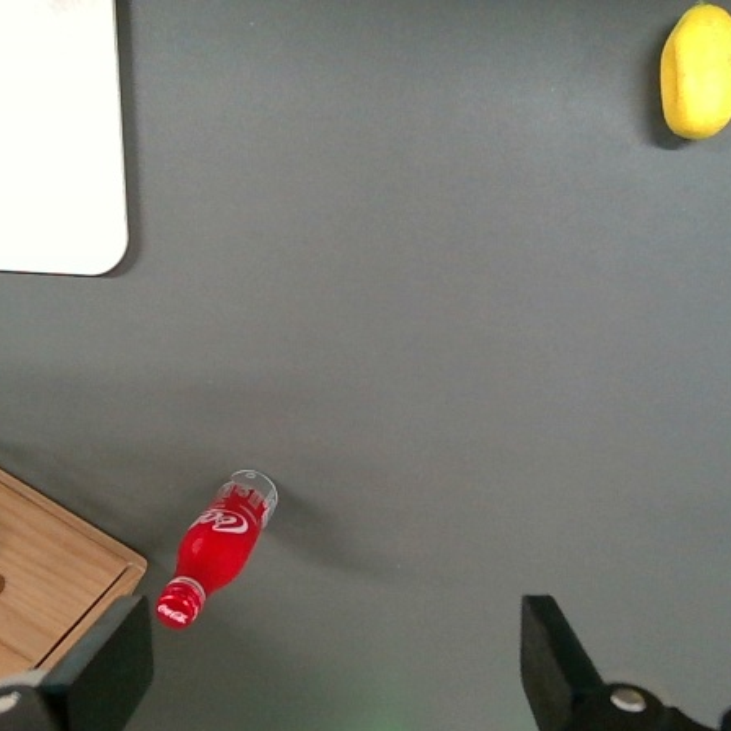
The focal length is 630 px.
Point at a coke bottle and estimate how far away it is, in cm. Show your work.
Pixel: (217, 545)
Endpoints: (186, 533), (244, 566)
Size in the image = sqrt((244 - 186)^2 + (566 - 533)^2) = 67 px
Real size: about 5.1 cm
Depth = focal length * real size / size in the image = 630 * 5.1 / 67 = 48.0 cm
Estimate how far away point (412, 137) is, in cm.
49.2
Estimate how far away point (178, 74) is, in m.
0.491
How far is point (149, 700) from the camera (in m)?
0.666
